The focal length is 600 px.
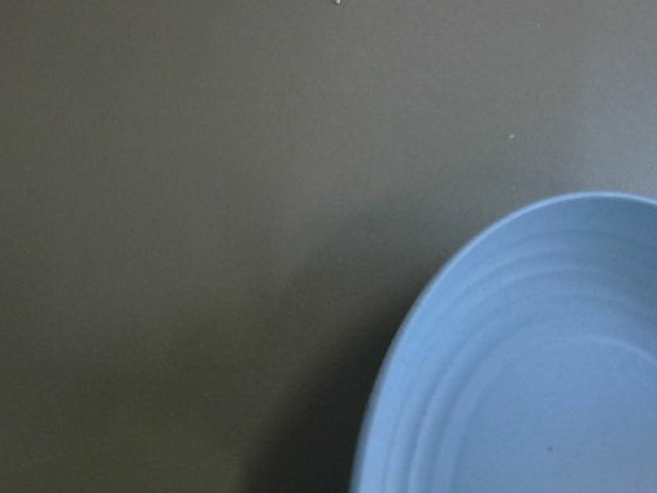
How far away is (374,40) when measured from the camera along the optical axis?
232 millimetres

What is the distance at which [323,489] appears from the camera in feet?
0.620

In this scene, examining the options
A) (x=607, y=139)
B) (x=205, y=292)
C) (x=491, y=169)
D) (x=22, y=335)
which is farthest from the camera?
(x=607, y=139)

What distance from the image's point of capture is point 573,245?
8.69 inches

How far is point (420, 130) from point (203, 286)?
0.102 metres

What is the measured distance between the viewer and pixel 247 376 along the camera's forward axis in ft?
0.615

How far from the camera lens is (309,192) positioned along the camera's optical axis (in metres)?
0.208

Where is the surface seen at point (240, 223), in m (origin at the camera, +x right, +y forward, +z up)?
(-0.029, 0.197, 0.007)

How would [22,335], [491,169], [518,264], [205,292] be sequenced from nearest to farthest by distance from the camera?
[22,335] → [205,292] → [518,264] → [491,169]

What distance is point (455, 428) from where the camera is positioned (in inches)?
7.98

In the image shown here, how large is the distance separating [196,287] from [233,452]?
0.051 metres

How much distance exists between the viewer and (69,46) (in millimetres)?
189

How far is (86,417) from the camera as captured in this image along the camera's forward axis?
16.9 cm

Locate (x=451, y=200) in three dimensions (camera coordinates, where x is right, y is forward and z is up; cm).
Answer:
(4.6, 22.8, 1.7)

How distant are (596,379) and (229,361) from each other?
13.9 centimetres

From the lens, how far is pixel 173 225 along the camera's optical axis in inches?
7.45

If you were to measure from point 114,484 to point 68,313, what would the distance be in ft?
0.164

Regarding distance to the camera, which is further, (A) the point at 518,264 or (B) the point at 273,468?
(A) the point at 518,264

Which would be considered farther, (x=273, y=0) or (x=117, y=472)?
(x=273, y=0)

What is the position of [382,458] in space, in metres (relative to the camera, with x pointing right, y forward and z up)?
(0.016, 0.181, -0.063)

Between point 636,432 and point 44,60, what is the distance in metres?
0.247

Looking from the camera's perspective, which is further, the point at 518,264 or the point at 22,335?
the point at 518,264

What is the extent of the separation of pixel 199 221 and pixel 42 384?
0.216 ft
